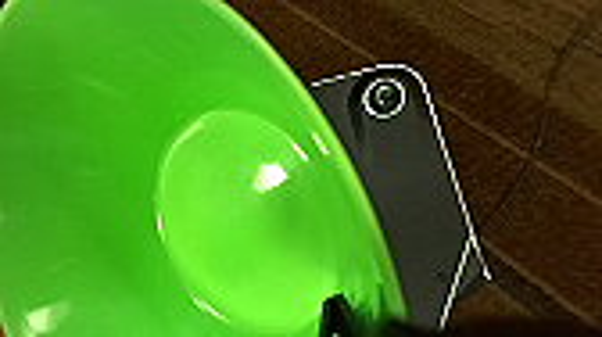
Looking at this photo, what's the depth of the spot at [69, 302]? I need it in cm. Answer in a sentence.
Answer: By my estimate, the spot at [69, 302] is 16.3 centimeters from the camera.
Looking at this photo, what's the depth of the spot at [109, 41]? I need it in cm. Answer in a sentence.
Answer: By my estimate, the spot at [109, 41] is 13.6 centimeters from the camera.
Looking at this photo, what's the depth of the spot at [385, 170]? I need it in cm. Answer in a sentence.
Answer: By my estimate, the spot at [385, 170] is 46.5 centimeters from the camera.
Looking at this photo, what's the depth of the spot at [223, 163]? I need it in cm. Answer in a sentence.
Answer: By my estimate, the spot at [223, 163] is 16.5 centimeters from the camera.
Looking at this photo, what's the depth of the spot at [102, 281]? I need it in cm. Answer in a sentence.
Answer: By my estimate, the spot at [102, 281] is 16.8 centimeters from the camera.
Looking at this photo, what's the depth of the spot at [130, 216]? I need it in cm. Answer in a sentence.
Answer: By my estimate, the spot at [130, 216] is 17.5 centimeters from the camera.
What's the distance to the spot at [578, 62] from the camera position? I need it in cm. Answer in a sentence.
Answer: In this image, the depth of the spot at [578, 62] is roughly 62.8 centimeters.
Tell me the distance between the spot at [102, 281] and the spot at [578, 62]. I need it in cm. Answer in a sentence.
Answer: Going straight from the spot at [102, 281] to the spot at [578, 62] covers 83.5 centimeters.
